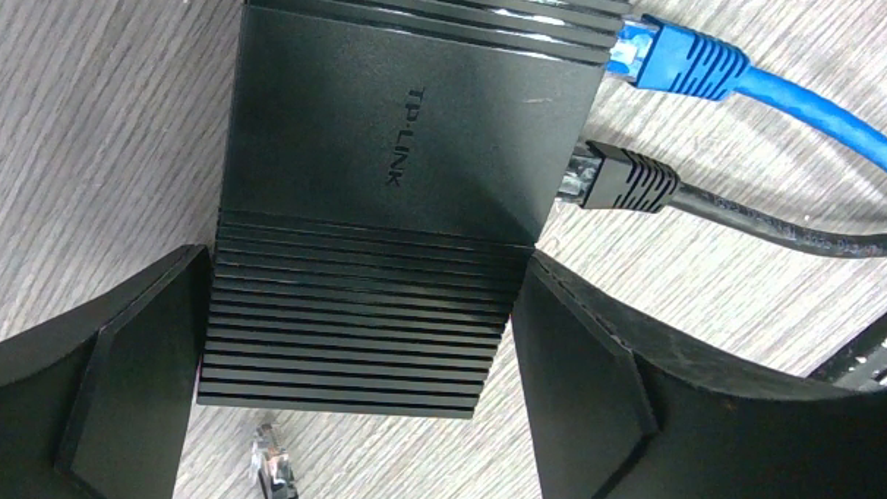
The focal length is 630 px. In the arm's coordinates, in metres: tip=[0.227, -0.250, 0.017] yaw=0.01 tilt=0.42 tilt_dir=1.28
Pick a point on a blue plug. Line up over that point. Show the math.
Blue plug: pixel (676, 62)
Spot straight below the gripper: (353, 257)
Offset right in the picture ≈ 0.062 m
Offset up in the picture ≈ 0.049 m
Picture right, in the arm's axes = (cos(yaw), sin(yaw)) = (cos(0.01), sin(0.01)) = (1.000, 0.010)
Picture up, in the arm's axes = (-sin(yaw), cos(yaw)) = (-0.010, 1.000)
Move = offset right × picture right + offset up × picture up = 0.062 × (1.000, 0.010) + 0.049 × (-0.010, 1.000) = (0.062, 0.050) m
Goal = tip + move = (0.227, -0.250) + (0.062, 0.050) = (0.289, -0.200) m
Distance to move = √(0.062² + 0.050²) = 0.080 m
Lined up to begin with (within 0.02 m)? 0.080 ≥ 0.02, so no
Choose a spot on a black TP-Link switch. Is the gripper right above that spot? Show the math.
Black TP-Link switch: pixel (404, 122)
Spot straight below the gripper: (353, 257)
Offset right in the picture ≈ 0.006 m
Offset up in the picture ≈ 0.043 m
Picture right, in the arm's axes = (cos(yaw), sin(yaw)) = (cos(0.01), sin(0.01)) = (1.000, 0.010)
Picture up, in the arm's axes = (-sin(yaw), cos(yaw)) = (-0.010, 1.000)
Move = offset right × picture right + offset up × picture up = 0.006 × (1.000, 0.010) + 0.043 × (-0.010, 1.000) = (0.006, 0.043) m
Goal = tip + move = (0.227, -0.250) + (0.006, 0.043) = (0.233, -0.207) m
Distance to move = √(0.006² + 0.043²) = 0.043 m
Lined up (within 0.02 m)? 0.043 ≥ 0.02, so no
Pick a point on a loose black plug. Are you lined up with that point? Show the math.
Loose black plug: pixel (270, 479)
Spot straight below the gripper: (353, 257)
Offset right in the picture ≈ -0.025 m
Offset up in the picture ≈ -0.070 m
Picture right, in the arm's axes = (cos(yaw), sin(yaw)) = (cos(0.01), sin(0.01)) = (1.000, 0.010)
Picture up, in the arm's axes = (-sin(yaw), cos(yaw)) = (-0.010, 1.000)
Move = offset right × picture right + offset up × picture up = -0.025 × (1.000, 0.010) + (-0.070) × (-0.010, 1.000) = (-0.024, -0.070) m
Goal = tip + move = (0.227, -0.250) + (-0.024, -0.070) = (0.203, -0.320) m
Distance to move = √((-0.024)² + (-0.070)²) = 0.074 m
Lined up (within 0.02 m)? 0.074 ≥ 0.02, so no
